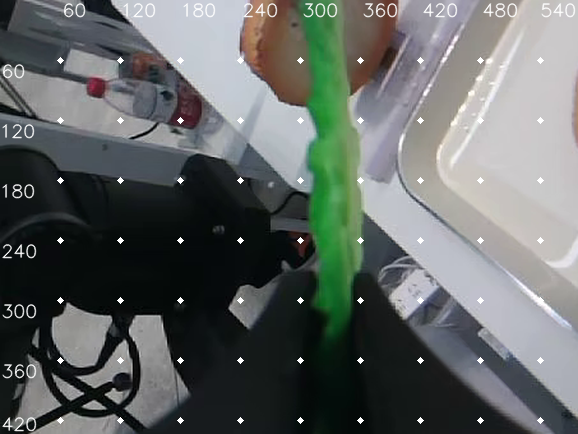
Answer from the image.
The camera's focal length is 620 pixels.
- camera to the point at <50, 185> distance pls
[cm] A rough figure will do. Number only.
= 42
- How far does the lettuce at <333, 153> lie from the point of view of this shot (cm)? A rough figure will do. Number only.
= 11
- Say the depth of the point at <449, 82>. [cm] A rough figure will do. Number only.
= 33
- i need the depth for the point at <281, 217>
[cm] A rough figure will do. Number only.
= 149
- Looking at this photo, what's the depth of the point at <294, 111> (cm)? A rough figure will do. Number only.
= 45
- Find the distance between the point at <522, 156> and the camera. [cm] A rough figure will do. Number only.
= 31
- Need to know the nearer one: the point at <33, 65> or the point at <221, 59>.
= point at <221, 59>
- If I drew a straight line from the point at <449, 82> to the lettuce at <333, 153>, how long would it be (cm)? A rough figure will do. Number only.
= 24
